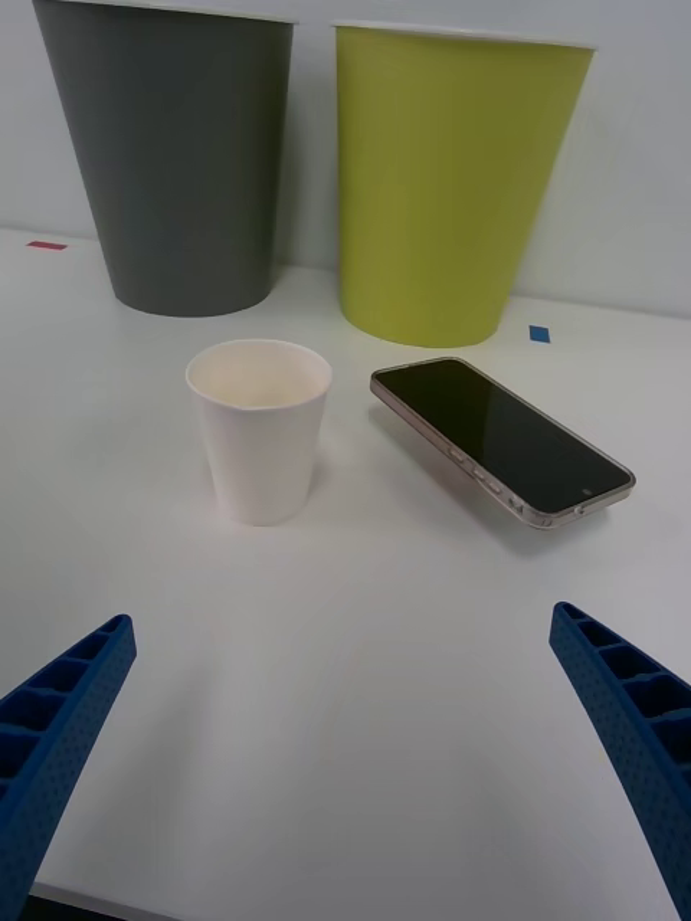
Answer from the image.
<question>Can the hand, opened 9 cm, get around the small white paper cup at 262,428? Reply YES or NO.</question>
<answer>YES</answer>
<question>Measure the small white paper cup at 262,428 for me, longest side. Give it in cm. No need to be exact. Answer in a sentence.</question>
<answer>End to end, the small white paper cup at 262,428 spans about 10 cm.</answer>
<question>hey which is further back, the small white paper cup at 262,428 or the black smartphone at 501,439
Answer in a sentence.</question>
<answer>Between the black smartphone at 501,439 and the small white paper cup at 262,428, the one that lies farther from the camera is the black smartphone.</answer>
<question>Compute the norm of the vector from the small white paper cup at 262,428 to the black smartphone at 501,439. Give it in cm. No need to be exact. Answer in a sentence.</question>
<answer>A string stretched from the small white paper cup at 262,428 to the black smartphone at 501,439 would measure 15 cm.</answer>
